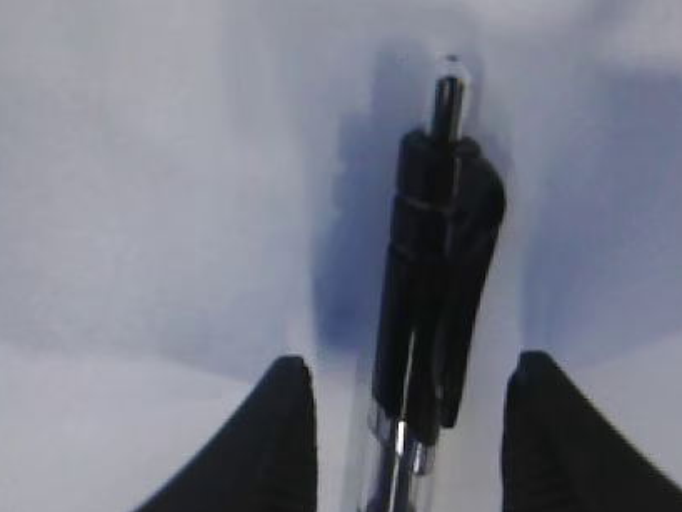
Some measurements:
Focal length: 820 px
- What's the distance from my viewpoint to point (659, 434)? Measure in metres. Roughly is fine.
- The depth is 0.14 m.
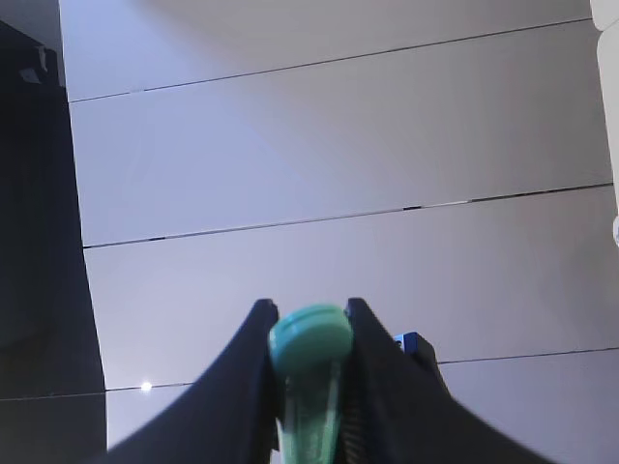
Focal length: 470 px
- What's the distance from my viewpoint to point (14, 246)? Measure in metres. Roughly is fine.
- The depth is 2.81 m.
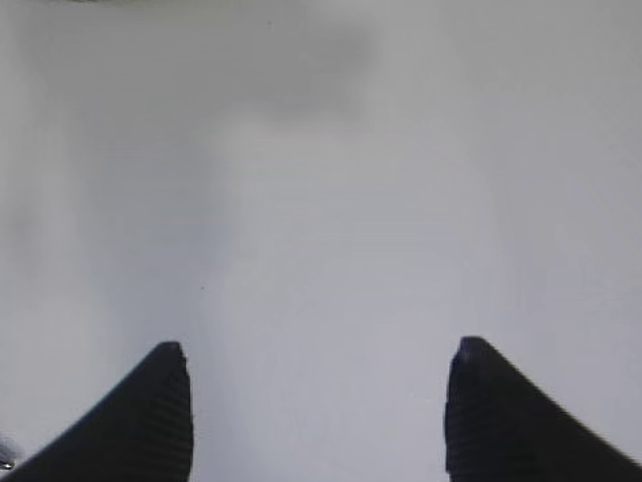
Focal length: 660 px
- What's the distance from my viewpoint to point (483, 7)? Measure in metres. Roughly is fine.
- The depth is 0.32 m.
